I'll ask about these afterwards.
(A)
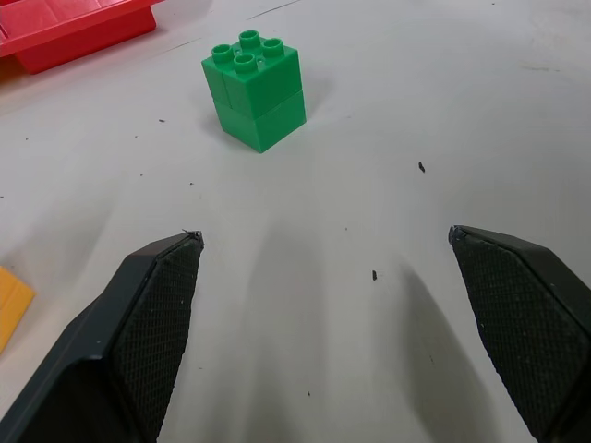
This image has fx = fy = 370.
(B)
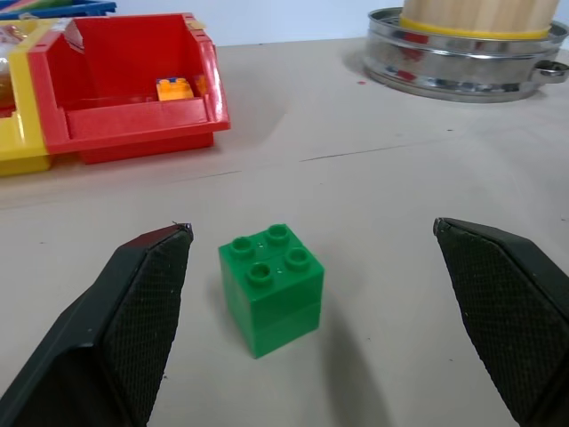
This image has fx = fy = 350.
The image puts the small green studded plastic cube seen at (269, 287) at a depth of 0.124 m.
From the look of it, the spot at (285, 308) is 0.130 m from the camera.
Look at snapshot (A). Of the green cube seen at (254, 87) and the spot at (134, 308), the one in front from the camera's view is the spot at (134, 308).
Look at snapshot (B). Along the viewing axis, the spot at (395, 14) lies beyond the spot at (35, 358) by 0.384 m.
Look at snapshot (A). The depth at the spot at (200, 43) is 0.260 m.
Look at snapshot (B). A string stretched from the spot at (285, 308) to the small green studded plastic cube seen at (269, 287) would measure 0.012 m.
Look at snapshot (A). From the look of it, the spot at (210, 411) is 0.100 m from the camera.
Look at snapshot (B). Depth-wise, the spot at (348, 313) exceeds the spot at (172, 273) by 0.074 m.
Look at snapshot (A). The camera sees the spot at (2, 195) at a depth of 0.177 m.
